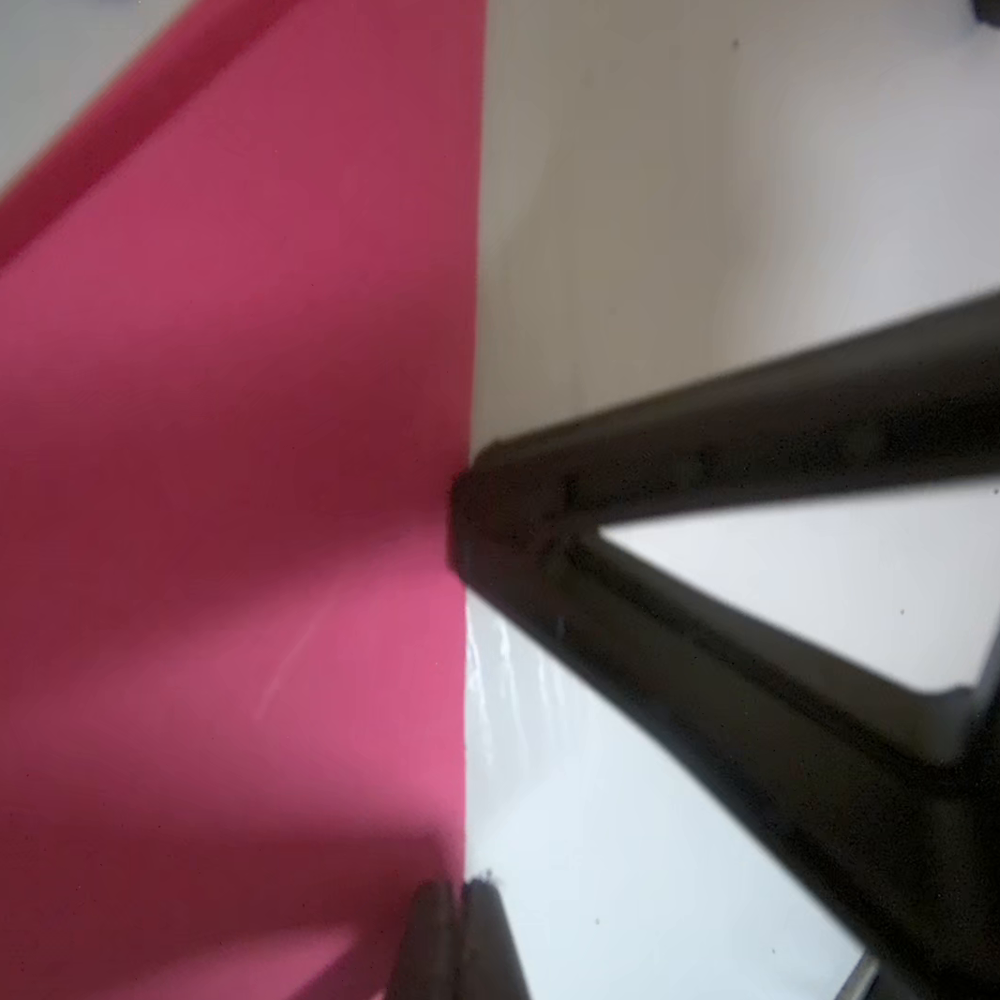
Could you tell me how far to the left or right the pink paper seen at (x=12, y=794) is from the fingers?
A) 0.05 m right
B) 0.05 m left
B) 0.05 m left

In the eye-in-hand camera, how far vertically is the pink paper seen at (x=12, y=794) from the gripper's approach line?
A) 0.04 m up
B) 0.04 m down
A) 0.04 m up

